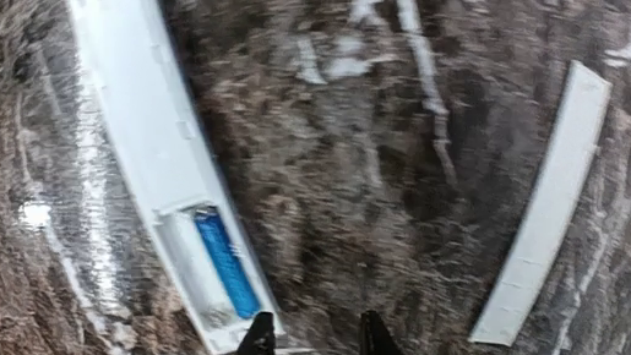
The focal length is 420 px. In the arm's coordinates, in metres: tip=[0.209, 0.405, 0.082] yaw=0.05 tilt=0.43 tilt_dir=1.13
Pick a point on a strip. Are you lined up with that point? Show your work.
Strip: at (585, 103)
Spot straight below the gripper: (280, 234)
Offset right in the picture ≈ 0.154 m
Offset up in the picture ≈ 0.051 m
Picture right, in the arm's axes = (cos(yaw), sin(yaw)) = (cos(0.05), sin(0.05)) = (0.999, 0.050)
Picture up, in the arm's axes = (-sin(yaw), cos(yaw)) = (-0.050, 0.999)
Move = offset right · picture right + offset up · picture up = 0.154 · (0.999, 0.050) + 0.051 · (-0.050, 0.999) = (0.151, 0.059) m
Target = tip + move = (0.209, 0.405) + (0.151, 0.059) = (0.360, 0.464) m
Length of the move = √(0.151² + 0.059²) = 0.162 m
Lined up (within 0.02 m)? 0.162 ≥ 0.02, so no
